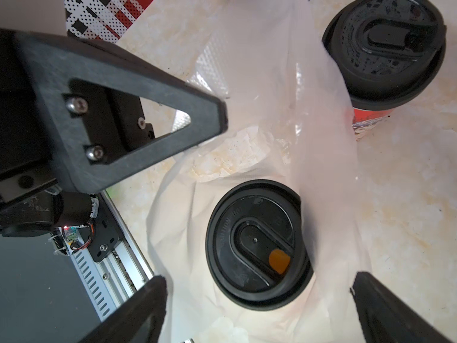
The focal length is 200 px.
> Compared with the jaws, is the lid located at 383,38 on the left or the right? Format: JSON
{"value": "right"}
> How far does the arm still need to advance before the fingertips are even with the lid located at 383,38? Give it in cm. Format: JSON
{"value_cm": 11.0}
